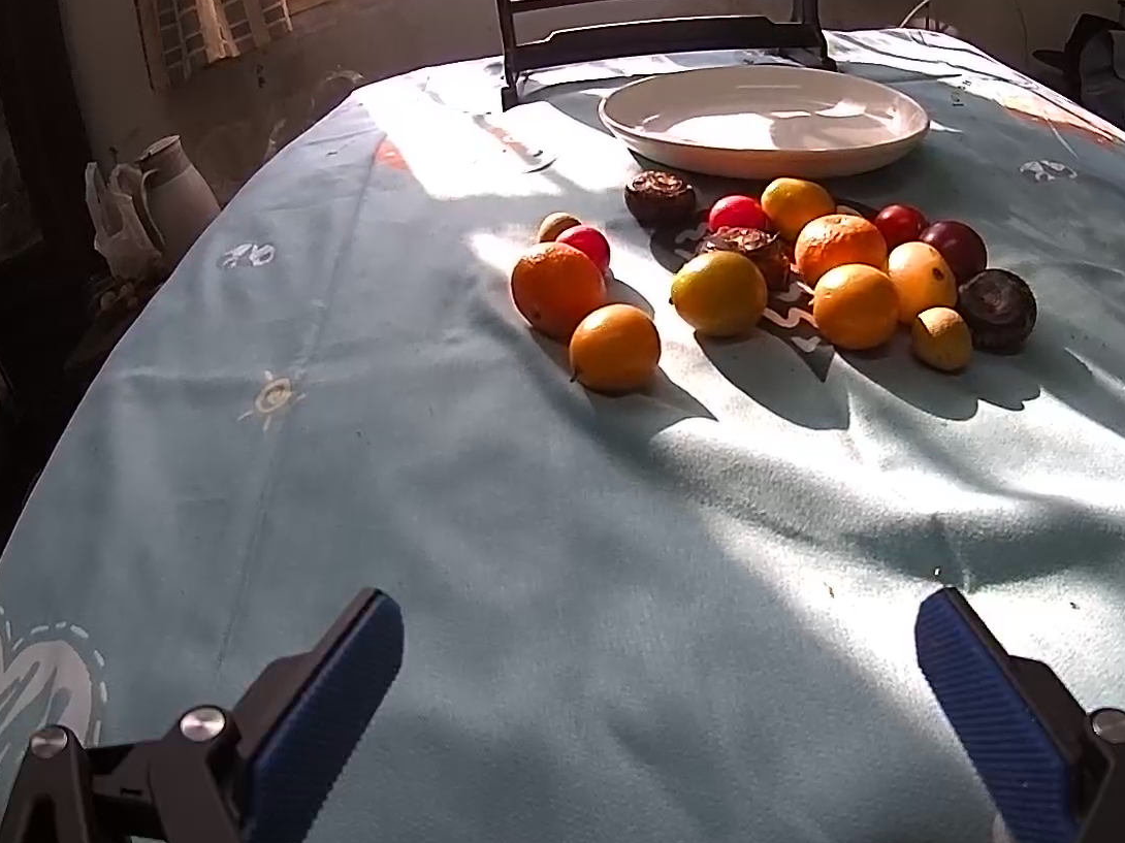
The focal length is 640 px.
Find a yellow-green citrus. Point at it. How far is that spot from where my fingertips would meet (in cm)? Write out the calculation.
Where the fingertips would meet: at (655, 576), depth ≈ 13.1 cm
Yellow-green citrus: at (719, 291), depth ≈ 26.9 cm
Ahead = object depth - fingertip depth = 26.9 - 13.1 = 13.8 cm
Right of the fingertips ≈ 2.7 cm
Down from the fingertips ≈ -8.6 cm
Straight-line distance = sqrt(ahead^2 + right^2 + down^2) = sqrt(13.8^2 + 2.7^2 + (-8.6)^2) = 16.5 cm
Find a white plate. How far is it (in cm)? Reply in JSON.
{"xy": [763, 121], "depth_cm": 48.9}
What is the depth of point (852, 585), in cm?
18.8
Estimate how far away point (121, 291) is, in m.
0.92
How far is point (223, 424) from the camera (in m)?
0.26
